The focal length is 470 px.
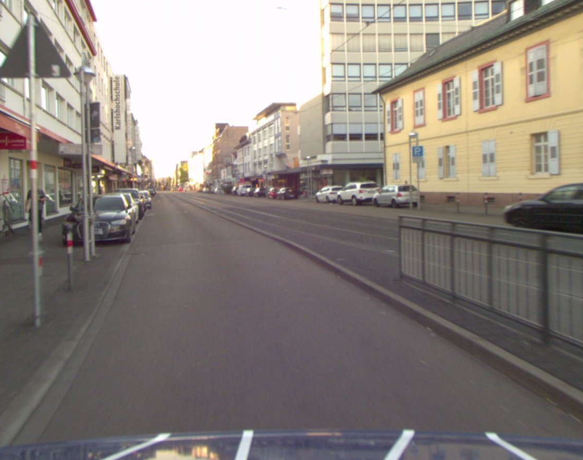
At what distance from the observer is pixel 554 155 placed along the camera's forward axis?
22708mm

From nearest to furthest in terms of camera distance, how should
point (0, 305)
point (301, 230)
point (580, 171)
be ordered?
1. point (0, 305)
2. point (301, 230)
3. point (580, 171)

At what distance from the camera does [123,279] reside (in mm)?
8792

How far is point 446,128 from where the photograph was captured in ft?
100

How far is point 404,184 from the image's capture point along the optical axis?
98.6ft

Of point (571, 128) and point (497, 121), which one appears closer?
point (571, 128)

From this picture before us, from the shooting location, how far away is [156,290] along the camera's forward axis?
7851 mm

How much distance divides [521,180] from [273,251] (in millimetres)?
17859

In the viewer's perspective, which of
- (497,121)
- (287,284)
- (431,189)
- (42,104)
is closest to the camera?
(287,284)

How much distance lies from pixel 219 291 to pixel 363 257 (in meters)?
3.65

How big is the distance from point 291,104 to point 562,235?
64362 mm

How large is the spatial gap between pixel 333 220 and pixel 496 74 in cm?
1316

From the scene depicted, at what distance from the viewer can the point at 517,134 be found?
2488cm

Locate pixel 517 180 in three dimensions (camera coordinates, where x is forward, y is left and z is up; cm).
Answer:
(2513, -1131, 261)

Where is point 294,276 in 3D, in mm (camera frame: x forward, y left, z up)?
(8753, -3, -833)

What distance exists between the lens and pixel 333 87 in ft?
165

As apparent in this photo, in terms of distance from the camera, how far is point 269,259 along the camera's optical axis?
1072cm

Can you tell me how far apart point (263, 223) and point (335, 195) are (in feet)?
69.1

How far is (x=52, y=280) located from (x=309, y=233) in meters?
8.56

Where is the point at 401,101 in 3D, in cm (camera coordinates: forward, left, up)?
(3564, -794, 967)

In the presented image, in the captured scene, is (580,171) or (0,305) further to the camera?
(580,171)

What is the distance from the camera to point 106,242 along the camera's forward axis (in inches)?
490

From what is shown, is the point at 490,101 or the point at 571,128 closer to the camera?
the point at 571,128
